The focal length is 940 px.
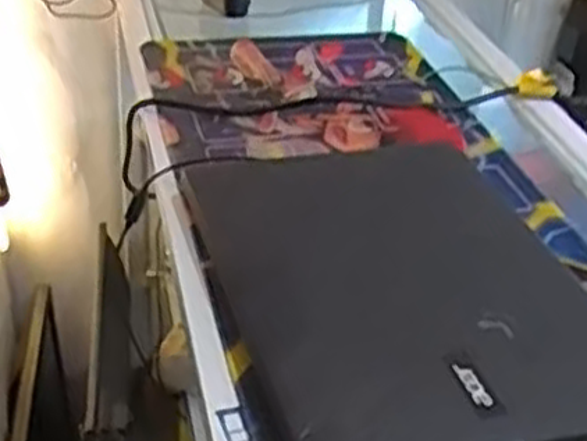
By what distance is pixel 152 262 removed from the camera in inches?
55.23

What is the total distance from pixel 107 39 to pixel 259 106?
1.437ft

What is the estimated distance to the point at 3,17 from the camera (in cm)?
117.6

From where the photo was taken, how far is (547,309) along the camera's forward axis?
0.631 metres

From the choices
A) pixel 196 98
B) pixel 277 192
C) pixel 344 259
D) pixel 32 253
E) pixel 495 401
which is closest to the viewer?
pixel 495 401

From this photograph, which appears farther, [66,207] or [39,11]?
[66,207]

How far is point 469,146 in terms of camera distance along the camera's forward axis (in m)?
0.854

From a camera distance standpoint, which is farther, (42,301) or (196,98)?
(42,301)

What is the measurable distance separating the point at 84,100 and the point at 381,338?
835 mm

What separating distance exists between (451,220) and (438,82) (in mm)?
296

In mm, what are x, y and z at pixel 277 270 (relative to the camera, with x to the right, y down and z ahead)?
(-11, 34, 639)

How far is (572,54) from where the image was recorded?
1.252m

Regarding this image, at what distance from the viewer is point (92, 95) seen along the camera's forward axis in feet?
4.280

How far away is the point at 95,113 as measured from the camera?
132.3cm

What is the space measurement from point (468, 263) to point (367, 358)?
12.9 centimetres

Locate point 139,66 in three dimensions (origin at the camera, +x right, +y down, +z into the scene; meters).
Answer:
(-0.163, -0.163, 1.001)

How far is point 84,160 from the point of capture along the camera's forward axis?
136.2 centimetres

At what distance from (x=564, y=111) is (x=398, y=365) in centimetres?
47.9

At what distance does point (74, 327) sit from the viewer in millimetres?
1457

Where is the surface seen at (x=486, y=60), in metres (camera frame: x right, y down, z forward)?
(0.230, -0.191, 1.169)

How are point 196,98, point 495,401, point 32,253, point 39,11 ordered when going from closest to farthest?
point 495,401, point 196,98, point 39,11, point 32,253

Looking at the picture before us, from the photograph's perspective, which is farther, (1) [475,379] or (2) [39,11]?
(2) [39,11]

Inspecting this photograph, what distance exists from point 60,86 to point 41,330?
0.360 meters
